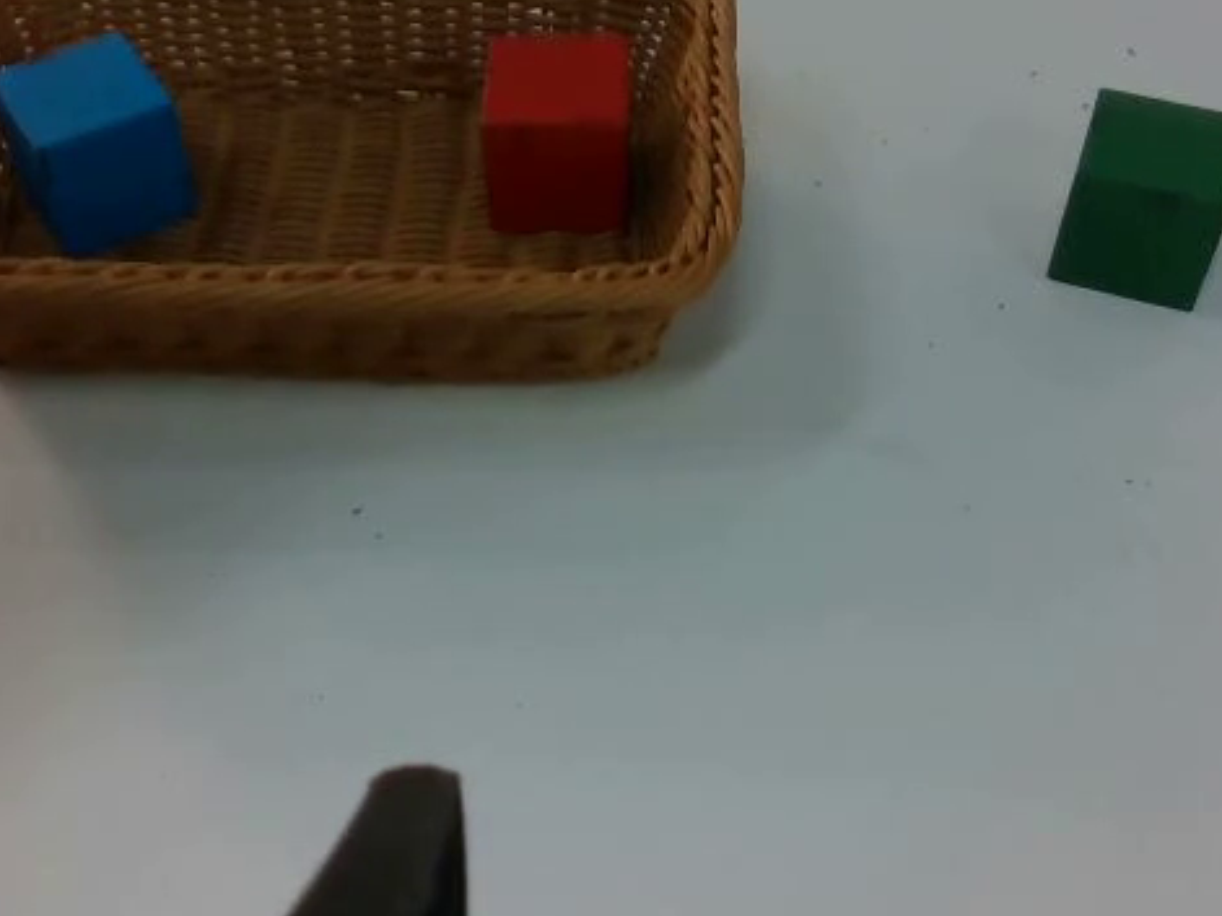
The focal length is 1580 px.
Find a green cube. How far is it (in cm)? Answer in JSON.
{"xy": [1150, 195], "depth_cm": 52.5}
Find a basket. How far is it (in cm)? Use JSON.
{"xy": [302, 304], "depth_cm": 47.9}
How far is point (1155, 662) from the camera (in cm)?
45.9
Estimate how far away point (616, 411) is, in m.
0.53
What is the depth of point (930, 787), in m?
0.43
